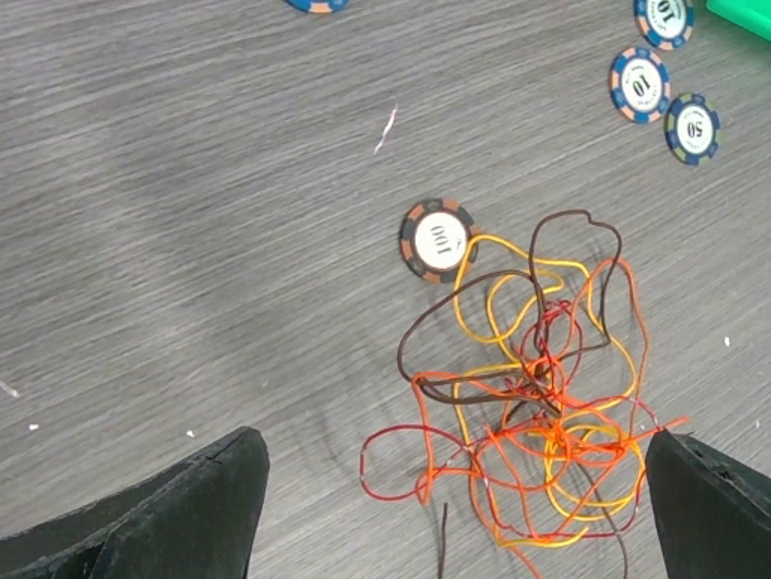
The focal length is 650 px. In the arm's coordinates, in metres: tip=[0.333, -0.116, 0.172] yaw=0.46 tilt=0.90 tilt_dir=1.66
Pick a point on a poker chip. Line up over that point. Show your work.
Poker chip: at (639, 74)
Where the gripper would land: (320, 384)
Offset right in the image ~ 0.174 m
Offset up in the image ~ 0.164 m
Image right, in the arm's axes = (cos(yaw), sin(yaw)) = (cos(0.46), sin(0.46)) = (0.896, 0.444)
Image up, in the arm's axes = (-sin(yaw), cos(yaw)) = (-0.444, 0.896)
Move = offset right * image right + offset up * image up = 0.174 * (0.896, 0.444) + 0.164 * (-0.444, 0.896) = (0.083, 0.224) m
Target = tip + move = (0.333, -0.116) + (0.083, 0.224) = (0.416, 0.108) m
Length of the move = sqrt(0.083**2 + 0.224**2) = 0.239 m
Lined up before the move (within 0.02 m)? 0.239 >= 0.02, so no
